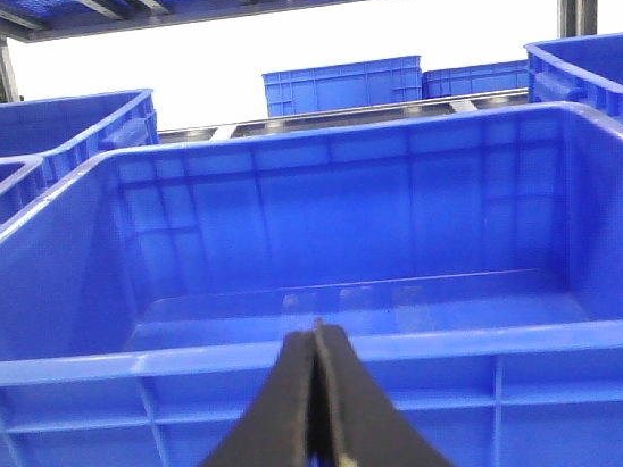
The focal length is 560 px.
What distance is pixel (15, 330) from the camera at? around 35.9 cm
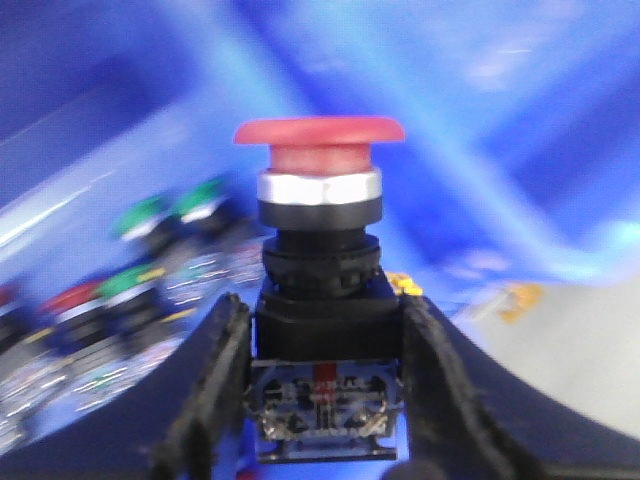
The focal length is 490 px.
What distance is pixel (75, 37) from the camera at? around 32.4 cm
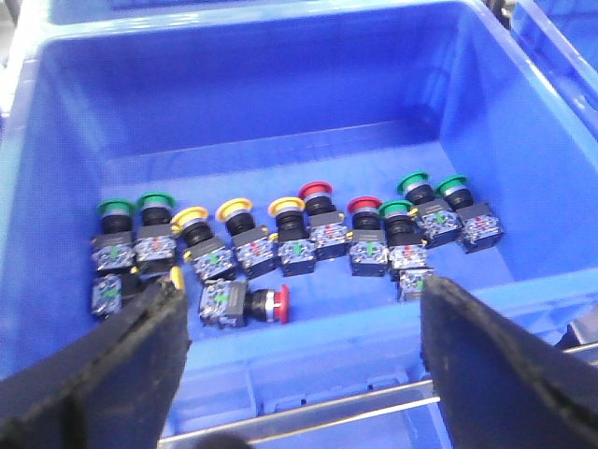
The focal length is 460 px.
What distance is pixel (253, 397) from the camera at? around 33.8 cm
